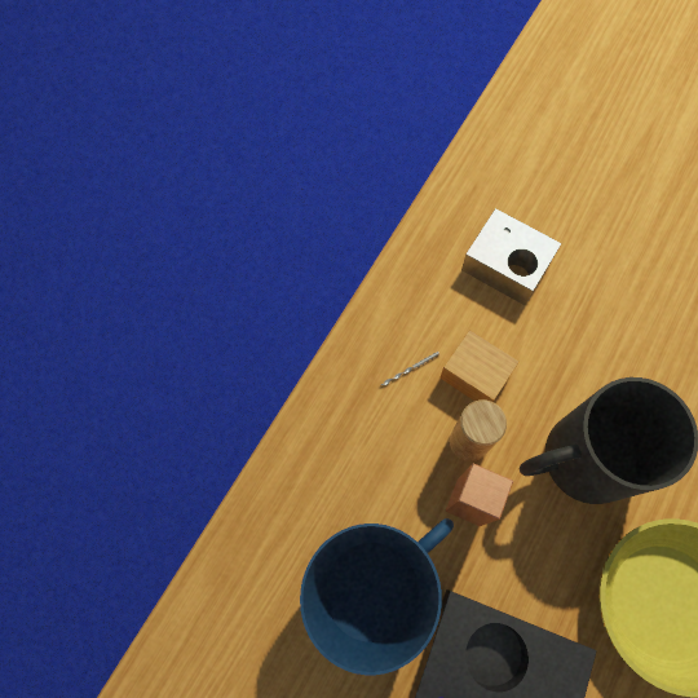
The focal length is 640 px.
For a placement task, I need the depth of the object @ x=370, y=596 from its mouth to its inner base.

Approx. 3.4 inches

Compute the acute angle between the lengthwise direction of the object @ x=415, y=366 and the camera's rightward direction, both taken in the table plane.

Approx. 29°

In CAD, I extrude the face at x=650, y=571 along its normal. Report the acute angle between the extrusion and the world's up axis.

Approx. 0°

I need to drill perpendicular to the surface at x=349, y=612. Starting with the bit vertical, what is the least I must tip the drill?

Approx. 0°

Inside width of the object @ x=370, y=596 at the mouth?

Approx. 3.6 inches

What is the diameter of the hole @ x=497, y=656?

Approx. 1.8 inches

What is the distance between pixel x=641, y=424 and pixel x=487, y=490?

Approx. 6.3 inches

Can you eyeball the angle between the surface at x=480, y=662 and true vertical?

Approx. 90°

